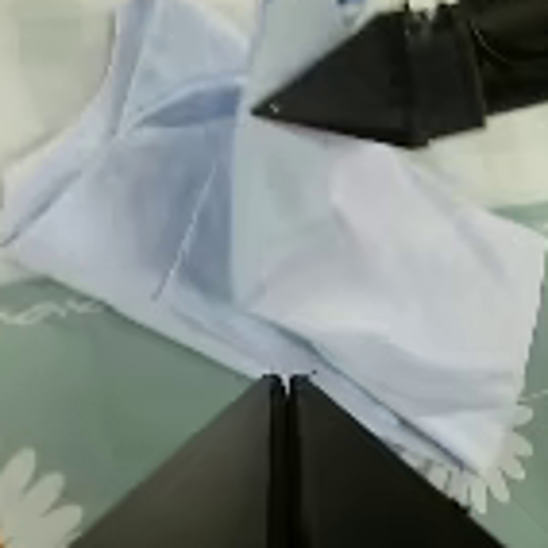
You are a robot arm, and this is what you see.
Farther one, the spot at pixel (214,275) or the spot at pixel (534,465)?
the spot at pixel (534,465)
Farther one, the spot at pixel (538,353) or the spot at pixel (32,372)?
the spot at pixel (538,353)
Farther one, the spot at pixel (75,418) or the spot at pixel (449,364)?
the spot at pixel (449,364)
